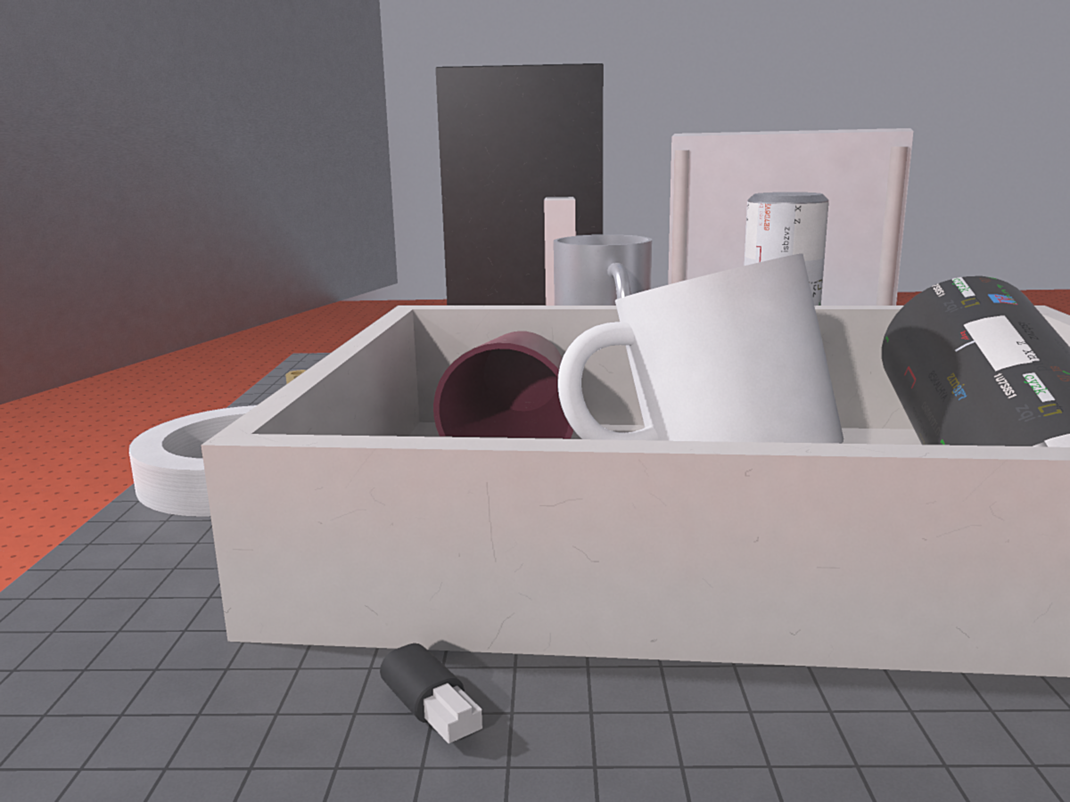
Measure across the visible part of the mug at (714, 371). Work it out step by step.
Real span ≈ 11.1 cm
Edge pixels: (562, 405), (823, 347)
Span in the image = √((823 - 562)² + (405 - 347)²) = 267 px
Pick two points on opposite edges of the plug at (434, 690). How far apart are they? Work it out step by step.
Real span ≈ 1.6 cm
Edge pixels: (413, 712), (452, 673)
Span in the image = √((452 - 413)² + (712 - 673)²) = 55 px
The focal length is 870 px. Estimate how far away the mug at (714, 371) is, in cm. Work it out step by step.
Distance from the camera = focal length · real span / span in the image = 870 · 11.1 / 267 = 36.2 cm
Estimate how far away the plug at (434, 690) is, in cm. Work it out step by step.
Distance from the camera = focal length · real span / span in the image = 870 · 1.6 / 55 = 25.3 cm
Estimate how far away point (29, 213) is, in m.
3.068
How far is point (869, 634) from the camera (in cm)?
28.6
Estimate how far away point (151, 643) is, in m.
0.312
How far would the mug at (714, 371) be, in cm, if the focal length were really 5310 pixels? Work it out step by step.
Distance from the camera = focal length · real span / span in the image = 5310 · 11.1 / 267 = 220.8 cm
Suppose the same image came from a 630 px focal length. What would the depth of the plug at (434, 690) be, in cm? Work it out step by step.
Distance from the camera = focal length · real span / span in the image = 630 · 1.6 / 55 = 18.3 cm
